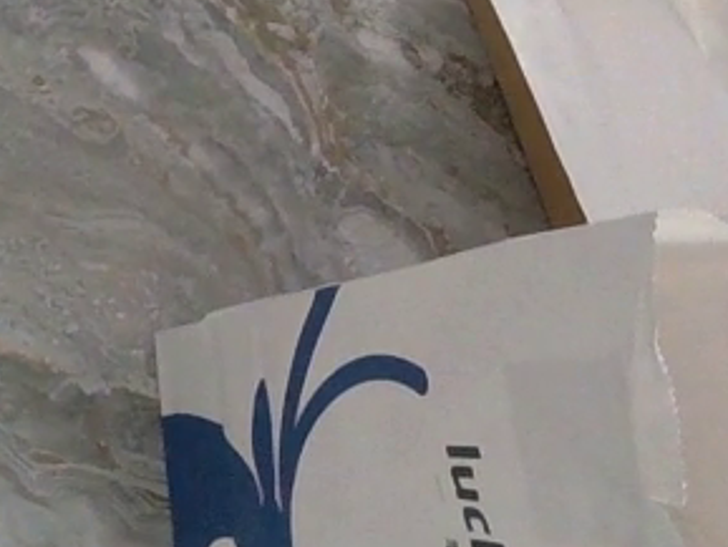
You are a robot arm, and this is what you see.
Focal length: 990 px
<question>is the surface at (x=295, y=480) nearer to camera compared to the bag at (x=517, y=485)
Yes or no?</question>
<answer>no</answer>
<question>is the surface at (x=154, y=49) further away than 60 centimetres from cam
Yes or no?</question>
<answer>no</answer>
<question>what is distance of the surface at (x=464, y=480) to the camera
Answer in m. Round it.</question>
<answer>about 0.25 metres</answer>
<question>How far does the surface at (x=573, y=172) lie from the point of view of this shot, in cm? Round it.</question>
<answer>about 50 centimetres</answer>
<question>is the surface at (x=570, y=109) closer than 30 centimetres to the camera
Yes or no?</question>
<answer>no</answer>
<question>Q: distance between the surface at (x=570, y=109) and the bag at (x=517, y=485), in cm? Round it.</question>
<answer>about 31 centimetres</answer>
